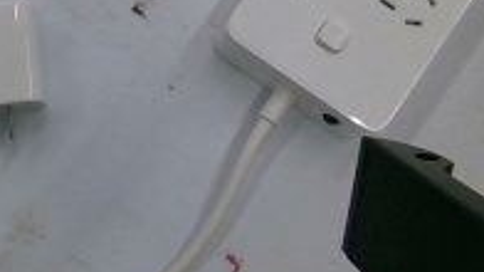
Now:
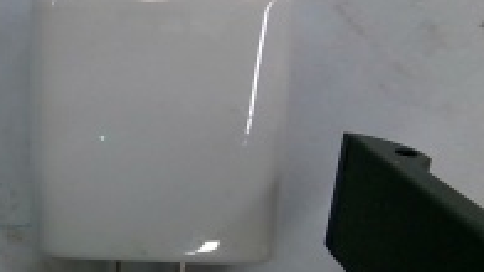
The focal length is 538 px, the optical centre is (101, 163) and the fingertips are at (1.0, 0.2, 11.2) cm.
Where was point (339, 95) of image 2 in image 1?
[77, 45]
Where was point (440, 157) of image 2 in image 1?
[126, 66]
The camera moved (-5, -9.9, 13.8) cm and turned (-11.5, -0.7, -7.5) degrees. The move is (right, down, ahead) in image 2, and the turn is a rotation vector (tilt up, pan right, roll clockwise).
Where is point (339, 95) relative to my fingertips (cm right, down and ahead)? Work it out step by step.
Same point in image 1: (77, 45)
Lens distortion: small
With the camera's turn undone = (77, 45) rotated by (11.5, 0.7, 7.5) degrees = (106, -77)
Parallax in x = 106 - 339 = -233 px
Pixels from centre = 106 - 101 = 5 px
Depth = (focal length * move right - pixels from centre * move ahead) / parallax = (538 * (-5) - 5 * 13.8) / (-233) = (-2690 - 69) / (-233) = -2759 / (-233) = 11.8 cm
Right of the camera = (x - centre x) * depth / focal length = (339 - 101) * 11.8 / 538 = 5.2 cm
Down from the camera = (y - centre y) * depth / focal length = (95 - 163) * 11.8 / 538 = -1.5 cm
From the fingertips = (right, down, depth) - fingertips = (5.2, -1.5, 11.8) - (1.0, 0.2, 11.2) = (4.2, -1.7, 0.6) cm
Is that point where the fingertips would close? maybe
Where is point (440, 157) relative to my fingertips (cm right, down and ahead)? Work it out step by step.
Same point in image 1: (126, 66)
Lens distortion: small
With the camera's turn undone = (126, 66) rotated by (11.5, 0.7, 7.5) degrees = (155, -46)
Parallax in x = 155 - 440 = -285 px
Pixels from centre = 155 - 101 = 54 px
Depth = (focal length * move right - pixels from centre * move ahead) / parallax = (538 * (-5) - 54 * 13.8) / (-285) = (-2690 - 745.2) / (-285) = -3435.2 / (-285) = 12.1 cm
Right of the camera = (x - centre x) * depth / focal length = (440 - 101) * 12.1 / 538 = 7.6 cm
Down from the camera = (y - centre y) * depth / focal length = (157 - 163) * 12.1 / 538 = -0.1 cm
From the fingertips = (right, down, depth) - fingertips = (7.6, -0.1, 12.1) - (1.0, 0.2, 11.2) = (6.6, -0.3, 0.9) cm
Is that point where the fingertips would close? no
